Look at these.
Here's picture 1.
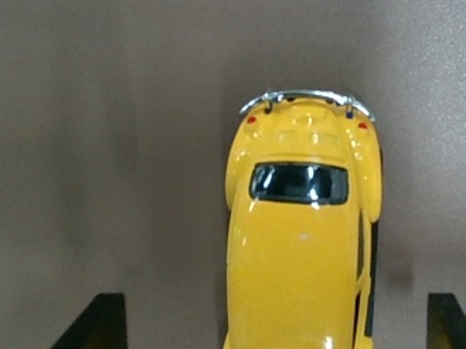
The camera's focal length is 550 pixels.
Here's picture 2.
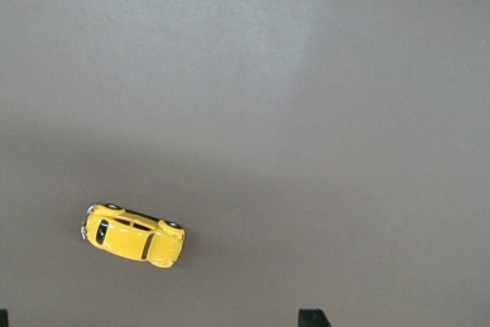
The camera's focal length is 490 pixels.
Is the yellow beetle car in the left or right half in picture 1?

right

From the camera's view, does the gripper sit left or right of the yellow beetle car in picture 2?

right

